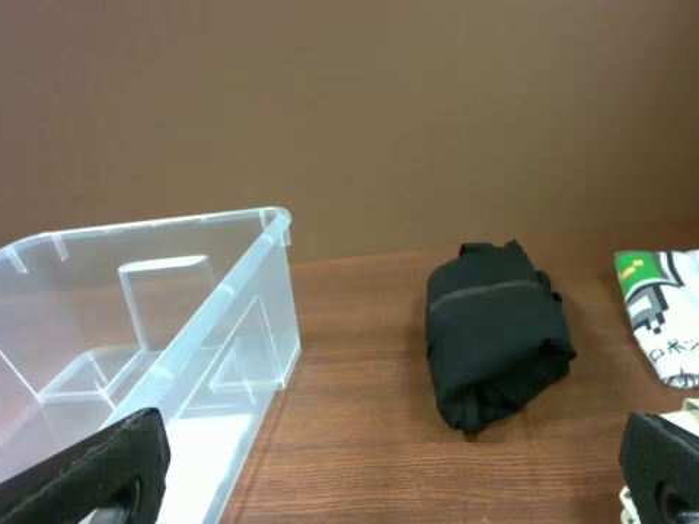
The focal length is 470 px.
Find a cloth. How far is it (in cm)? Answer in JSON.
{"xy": [500, 347], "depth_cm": 32.1}
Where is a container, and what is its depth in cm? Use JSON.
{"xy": [117, 319], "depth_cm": 47.9}
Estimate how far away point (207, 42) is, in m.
0.523
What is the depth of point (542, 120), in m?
0.556
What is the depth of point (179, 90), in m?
0.550
